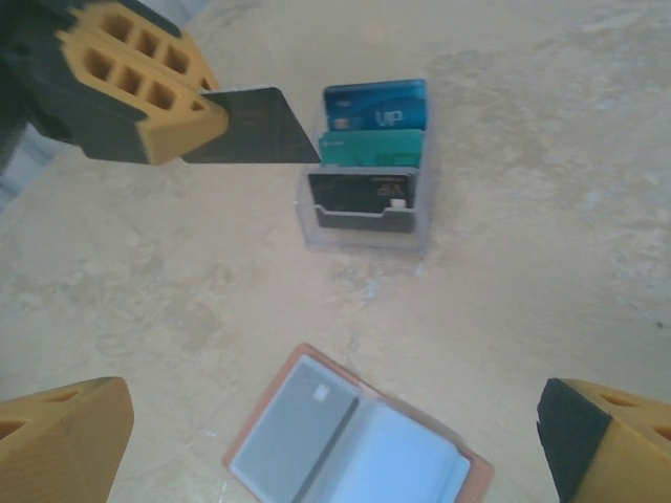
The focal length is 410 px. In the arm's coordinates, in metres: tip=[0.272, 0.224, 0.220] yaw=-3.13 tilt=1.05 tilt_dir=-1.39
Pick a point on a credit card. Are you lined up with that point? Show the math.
Credit card: at (394, 104)
Spot straight below the gripper: (431, 466)
Offset right in the image ≈ 0.008 m, after correcting for the viewing angle (in raw pixels, the point is left of the landing spot)
Offset up in the image ≈ 0.257 m
Image right, in the arm's axes = (cos(yaw), sin(yaw)) = (cos(-3.13), sin(-3.13)) = (-1.000, -0.012)
Image up, in the arm's axes = (-sin(yaw), cos(yaw)) = (0.012, -1.000)
Move = offset right * image right + offset up * image up = 0.008 * (-1.000, -0.012) + 0.257 * (0.012, -1.000) = (-0.005, -0.257) m
Goal = tip + move = (0.272, 0.224) + (-0.005, -0.257) = (0.267, -0.033) m
Length of the move = sqrt((-0.005)^2 + (-0.257)^2) = 0.257 m
Lined up (within 0.02 m)? 0.257 >= 0.02, so no
